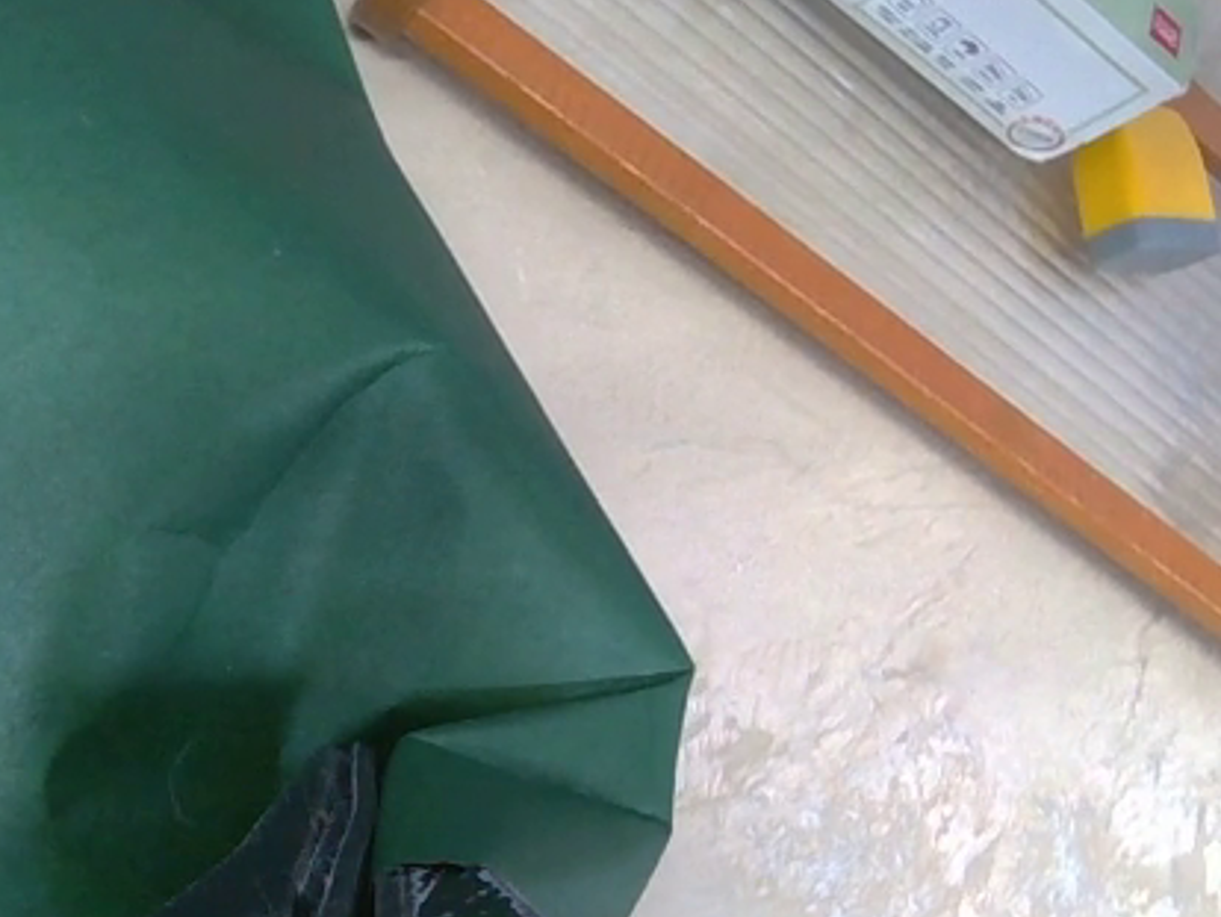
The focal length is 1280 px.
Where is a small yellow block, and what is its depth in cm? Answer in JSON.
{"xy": [1139, 166], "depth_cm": 40.7}
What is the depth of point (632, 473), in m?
0.347
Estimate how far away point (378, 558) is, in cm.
16.7
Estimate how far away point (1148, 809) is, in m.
0.419
